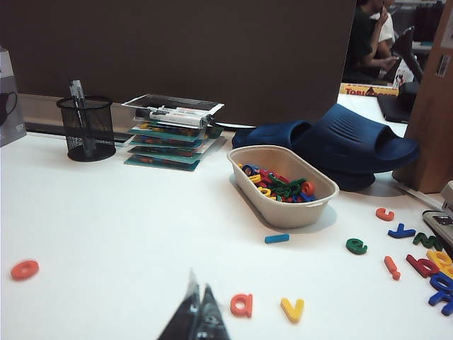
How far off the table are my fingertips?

17.6 cm

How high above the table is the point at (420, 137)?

8.4 cm

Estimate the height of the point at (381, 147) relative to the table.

6.8 cm

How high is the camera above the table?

25.2 cm

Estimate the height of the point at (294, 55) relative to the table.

17.5 cm

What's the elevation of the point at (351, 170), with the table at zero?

3.8 cm

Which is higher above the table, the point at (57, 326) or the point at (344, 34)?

the point at (344, 34)

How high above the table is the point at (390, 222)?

0.0 cm

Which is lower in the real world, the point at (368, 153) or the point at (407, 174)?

the point at (407, 174)

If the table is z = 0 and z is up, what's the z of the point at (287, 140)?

5.6 cm

